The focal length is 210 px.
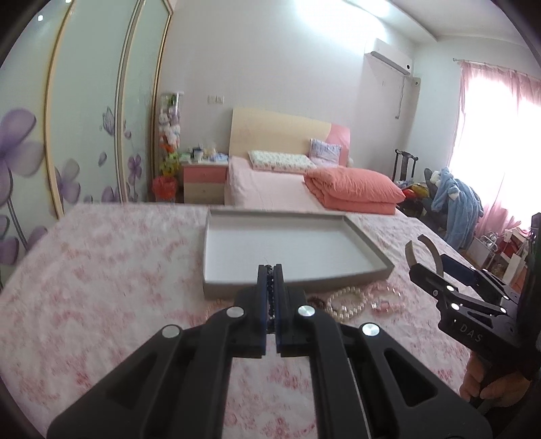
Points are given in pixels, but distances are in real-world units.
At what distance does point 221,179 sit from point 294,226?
5.492 feet

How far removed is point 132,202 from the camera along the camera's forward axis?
1.548 m

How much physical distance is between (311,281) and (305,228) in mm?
201

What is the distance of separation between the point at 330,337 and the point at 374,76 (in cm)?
319.1

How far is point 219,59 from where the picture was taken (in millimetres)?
1687

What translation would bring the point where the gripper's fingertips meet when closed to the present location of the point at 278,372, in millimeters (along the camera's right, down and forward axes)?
(9, 130, 49)

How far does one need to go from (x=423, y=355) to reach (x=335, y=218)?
36.9 centimetres

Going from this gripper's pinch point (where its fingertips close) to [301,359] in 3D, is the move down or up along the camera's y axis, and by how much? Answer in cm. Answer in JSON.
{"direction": "down", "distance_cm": 12.5}

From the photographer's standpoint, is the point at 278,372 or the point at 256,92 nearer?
the point at 278,372

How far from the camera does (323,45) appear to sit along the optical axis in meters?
1.790

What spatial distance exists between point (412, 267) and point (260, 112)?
226.1cm

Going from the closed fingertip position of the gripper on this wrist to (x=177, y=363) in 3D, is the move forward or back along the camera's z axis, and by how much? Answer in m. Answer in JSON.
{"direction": "back", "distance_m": 0.080}

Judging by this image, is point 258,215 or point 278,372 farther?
point 258,215

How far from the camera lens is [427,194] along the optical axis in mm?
1824

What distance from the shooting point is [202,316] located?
23.2 cm

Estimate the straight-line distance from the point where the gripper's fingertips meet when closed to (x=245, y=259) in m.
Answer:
0.219

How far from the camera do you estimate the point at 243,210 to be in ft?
1.421

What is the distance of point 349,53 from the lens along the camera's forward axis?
1.872 meters

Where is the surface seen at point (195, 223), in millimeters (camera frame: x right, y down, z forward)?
(-158, 7, 423)

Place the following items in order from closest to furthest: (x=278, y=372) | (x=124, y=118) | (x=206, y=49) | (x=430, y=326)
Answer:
(x=278, y=372) < (x=430, y=326) < (x=124, y=118) < (x=206, y=49)

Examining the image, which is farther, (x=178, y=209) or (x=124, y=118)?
(x=124, y=118)

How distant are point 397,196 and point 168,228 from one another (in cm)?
156.4

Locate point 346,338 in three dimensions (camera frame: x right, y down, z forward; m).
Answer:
(0.029, 0.045, 0.066)

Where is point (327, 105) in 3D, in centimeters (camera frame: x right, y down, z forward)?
(71.2, -140.8, 219.9)

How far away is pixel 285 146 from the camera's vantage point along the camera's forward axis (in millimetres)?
2264

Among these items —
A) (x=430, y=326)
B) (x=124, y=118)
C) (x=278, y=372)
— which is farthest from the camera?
(x=124, y=118)

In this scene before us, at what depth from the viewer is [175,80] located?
1.683m
